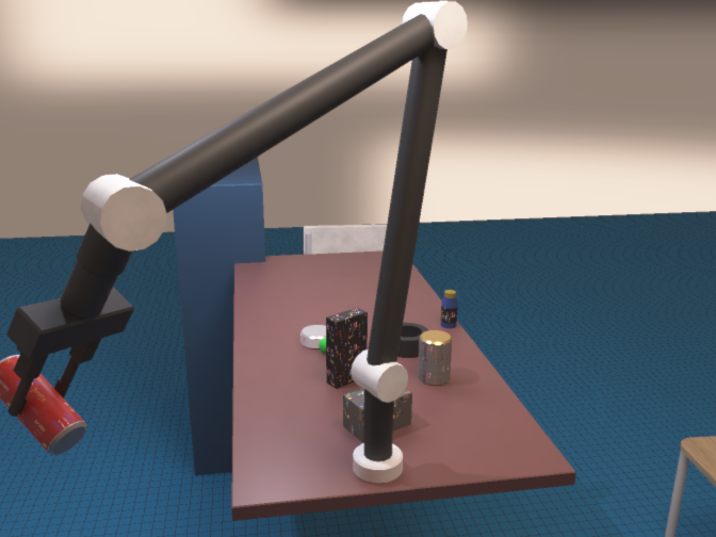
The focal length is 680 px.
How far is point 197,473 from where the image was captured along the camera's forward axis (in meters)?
2.63

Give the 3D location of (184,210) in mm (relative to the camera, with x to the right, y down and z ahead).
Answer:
(-589, -198, 2300)

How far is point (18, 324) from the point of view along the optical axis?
2.410ft

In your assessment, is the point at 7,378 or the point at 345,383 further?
the point at 345,383

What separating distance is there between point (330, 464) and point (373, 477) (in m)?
0.10

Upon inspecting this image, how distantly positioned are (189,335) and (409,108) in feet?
5.32

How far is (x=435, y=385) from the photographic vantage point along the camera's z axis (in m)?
1.54

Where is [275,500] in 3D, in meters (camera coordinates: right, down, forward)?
(-0.142, 0.398, 1.162)

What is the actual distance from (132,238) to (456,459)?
811 millimetres

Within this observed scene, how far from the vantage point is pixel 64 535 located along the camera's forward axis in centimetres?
231.6

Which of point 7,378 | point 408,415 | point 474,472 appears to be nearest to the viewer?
point 7,378

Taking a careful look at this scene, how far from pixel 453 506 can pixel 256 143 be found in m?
2.00

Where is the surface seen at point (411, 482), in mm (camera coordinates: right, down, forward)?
(97, 383, 1212)

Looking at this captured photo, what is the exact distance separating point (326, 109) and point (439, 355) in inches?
30.85

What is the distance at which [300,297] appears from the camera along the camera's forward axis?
207.6 centimetres

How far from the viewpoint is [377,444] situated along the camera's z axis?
1199 millimetres

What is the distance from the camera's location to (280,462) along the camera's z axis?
1.26 metres

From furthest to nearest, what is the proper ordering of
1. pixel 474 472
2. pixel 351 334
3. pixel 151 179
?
pixel 351 334
pixel 474 472
pixel 151 179

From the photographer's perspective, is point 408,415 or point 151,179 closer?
point 151,179

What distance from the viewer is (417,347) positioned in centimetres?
168.1

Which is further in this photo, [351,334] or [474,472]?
[351,334]

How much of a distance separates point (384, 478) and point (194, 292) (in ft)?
4.53

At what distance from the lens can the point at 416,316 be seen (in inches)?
76.25
